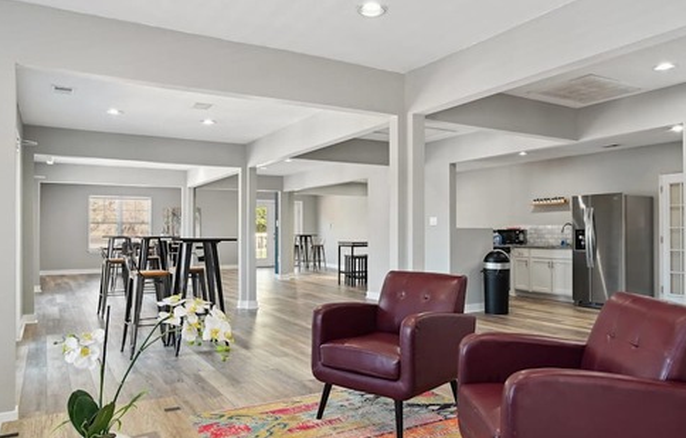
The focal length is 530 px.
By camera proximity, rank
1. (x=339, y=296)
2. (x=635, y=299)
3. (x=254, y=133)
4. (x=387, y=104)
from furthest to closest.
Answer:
(x=339, y=296)
(x=254, y=133)
(x=387, y=104)
(x=635, y=299)

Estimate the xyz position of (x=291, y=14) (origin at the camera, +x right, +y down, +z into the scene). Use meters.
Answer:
(-0.33, -1.30, 3.41)

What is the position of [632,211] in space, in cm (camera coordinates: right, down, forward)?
(405, -10, 729)

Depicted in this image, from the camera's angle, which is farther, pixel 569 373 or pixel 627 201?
pixel 627 201

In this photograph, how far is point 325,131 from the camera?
19.4 ft

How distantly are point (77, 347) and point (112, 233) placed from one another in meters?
12.8

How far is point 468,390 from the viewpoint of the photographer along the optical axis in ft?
7.27

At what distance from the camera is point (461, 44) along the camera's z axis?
3.86 metres

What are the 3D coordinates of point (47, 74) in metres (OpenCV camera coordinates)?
(-2.48, -1.22, 4.58)

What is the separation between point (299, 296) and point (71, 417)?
24.1 feet

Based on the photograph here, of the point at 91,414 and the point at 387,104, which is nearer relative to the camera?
the point at 91,414

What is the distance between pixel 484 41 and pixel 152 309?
5741 mm

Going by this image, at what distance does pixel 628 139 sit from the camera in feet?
20.3

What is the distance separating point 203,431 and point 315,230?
1330cm

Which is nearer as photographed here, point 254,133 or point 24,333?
point 24,333

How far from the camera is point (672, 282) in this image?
6923mm

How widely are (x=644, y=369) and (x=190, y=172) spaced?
1071 cm

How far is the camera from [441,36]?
3.71 metres

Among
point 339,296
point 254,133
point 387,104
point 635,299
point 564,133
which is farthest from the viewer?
point 339,296

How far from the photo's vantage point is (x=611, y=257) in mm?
7306

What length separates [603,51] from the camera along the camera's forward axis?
293 cm

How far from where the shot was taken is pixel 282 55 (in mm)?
4051

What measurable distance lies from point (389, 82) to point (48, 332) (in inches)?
182
